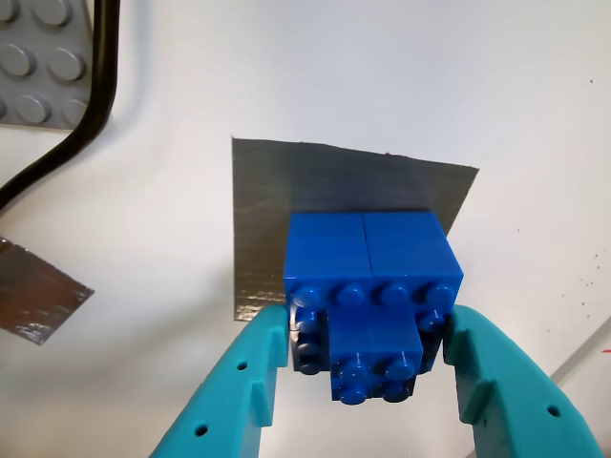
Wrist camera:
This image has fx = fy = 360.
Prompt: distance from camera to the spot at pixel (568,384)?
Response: The camera is 4.8 inches from the spot at pixel (568,384).

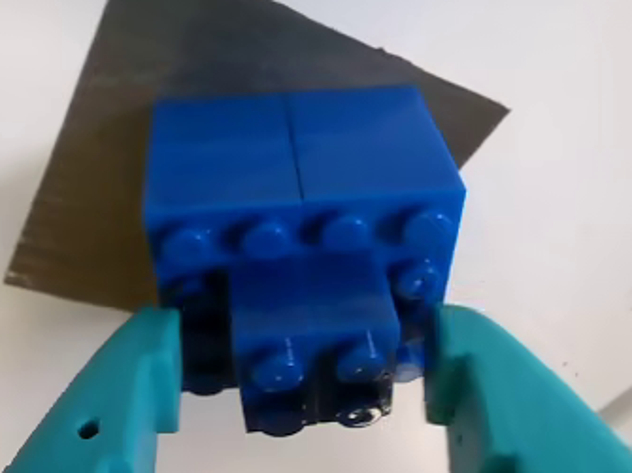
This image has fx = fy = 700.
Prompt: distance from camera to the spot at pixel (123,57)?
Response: The camera is 2.8 inches from the spot at pixel (123,57).

